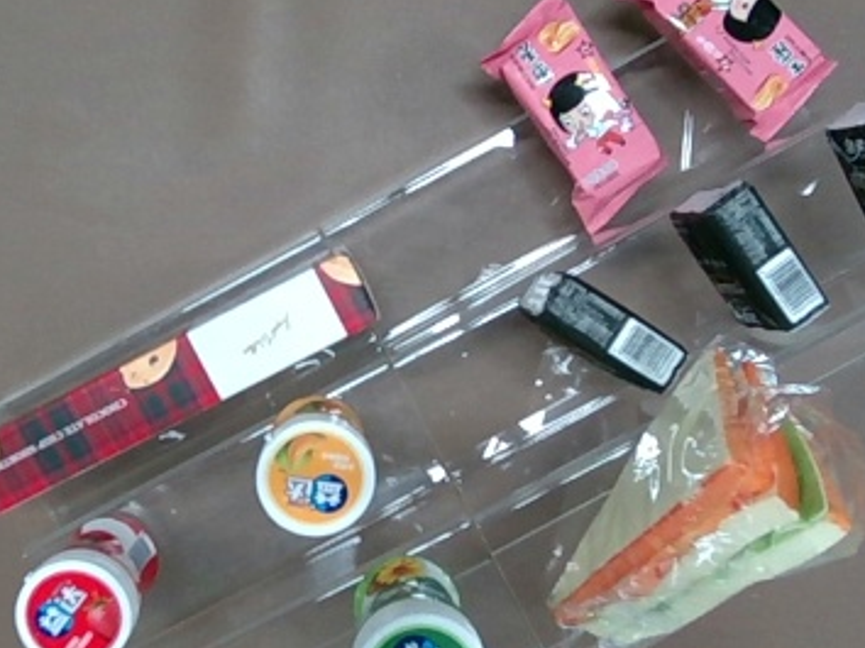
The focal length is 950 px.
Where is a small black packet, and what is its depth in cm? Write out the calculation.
Pixel: (560, 301)
Edge pixels: (533, 285), (672, 376)
Span in pixels = √((672 - 533)² + (376 - 285)²) = 166 px
Actual span ≈ 8.0 cm
Distance = focal length · actual span / span in pixels = 950 · 8.0 / 166 = 45.8 cm
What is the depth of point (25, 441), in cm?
49.1
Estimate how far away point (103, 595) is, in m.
0.437
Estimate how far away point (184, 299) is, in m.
0.594
